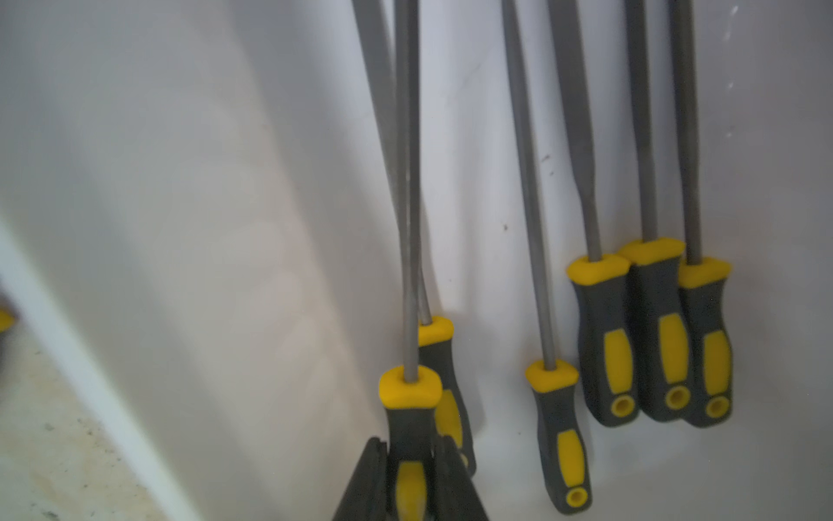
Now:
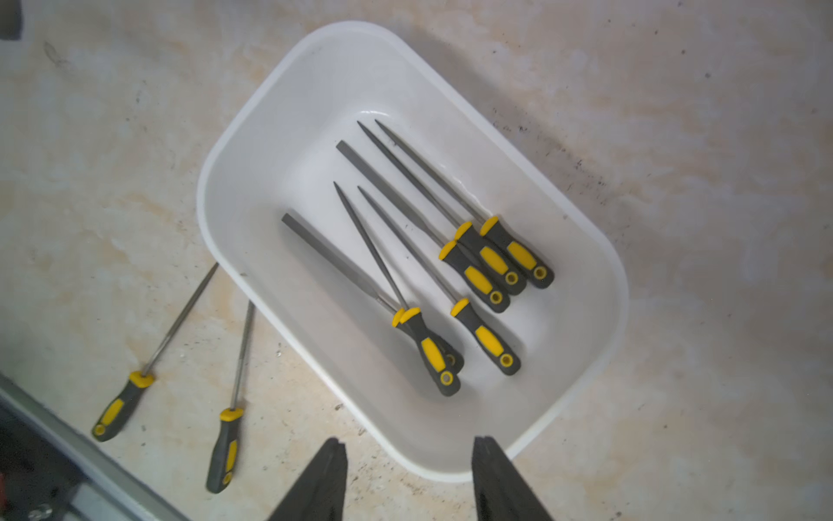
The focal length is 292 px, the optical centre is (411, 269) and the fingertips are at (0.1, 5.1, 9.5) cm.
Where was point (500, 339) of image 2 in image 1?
[586, 463]
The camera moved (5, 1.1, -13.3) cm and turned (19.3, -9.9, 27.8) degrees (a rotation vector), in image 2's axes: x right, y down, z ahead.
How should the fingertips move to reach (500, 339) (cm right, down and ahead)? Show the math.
Match in image 1: (586, 463)
Lens distortion: small
With the camera's turn undone = (586, 463) rotated by (-19.3, 9.9, -27.8) degrees = (886, 513)
Shift in x = 886 − 500 = 386 px
Pixels from centre = 886 − 411 = 475 px
Depth = (focal length × move right − pixels from centre × move ahead) ÷ shift = (292 × 5 − 475 × (-13.3)) ÷ 386 = (1460 − (-6317.5)) ÷ 386 = 7777.5 ÷ 386 = 20.1 cm
Right of the camera ≈ 6.2 cm
Down from the camera ≈ 4.5 cm
Offset = (right, down, depth) − fingertips = (6.2, 4.5, 20.1) − (0.1, 5.1, 9.5) = (6.1, -0.6, 10.6) cm
Between the fingers? no
